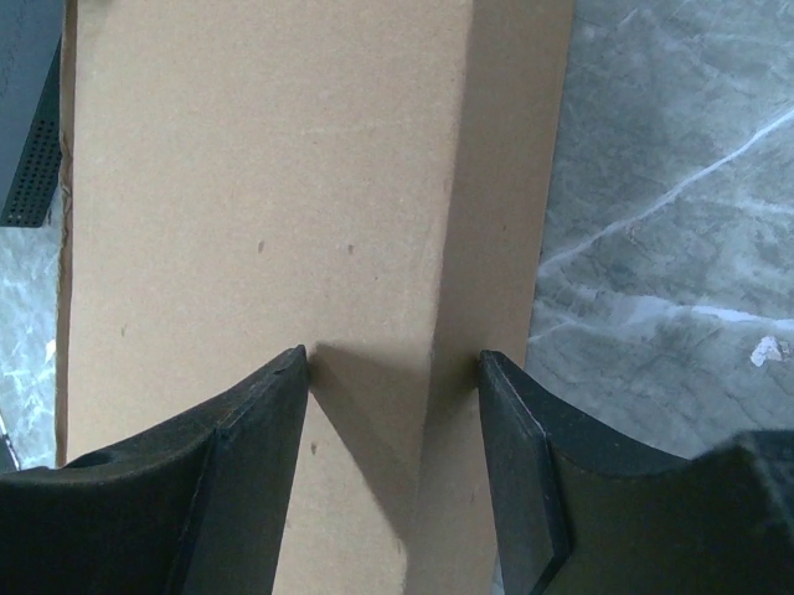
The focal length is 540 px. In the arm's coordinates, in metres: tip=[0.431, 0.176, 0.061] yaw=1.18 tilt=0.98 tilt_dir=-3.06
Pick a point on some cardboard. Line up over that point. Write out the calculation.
Cardboard: at (312, 139)
Going straight down, the gripper lands at: (394, 362)
Offset right in the image ≈ -0.019 m
Offset up in the image ≈ 0.061 m
Image right, in the arm's axes = (cos(yaw), sin(yaw)) = (cos(1.18), sin(1.18)) = (0.381, 0.925)
Image up, in the arm's axes = (-sin(yaw), cos(yaw)) = (-0.925, 0.381)
Move = offset right × image right + offset up × image up = -0.019 × (0.381, 0.925) + 0.061 × (-0.925, 0.381) = (-0.064, 0.006) m
Target = tip + move = (0.431, 0.176) + (-0.064, 0.006) = (0.367, 0.182) m
Length of the move = √((-0.064)² + 0.006²) = 0.064 m
Lined up before moving (within 0.02 m)? 0.064 ≥ 0.02, so no
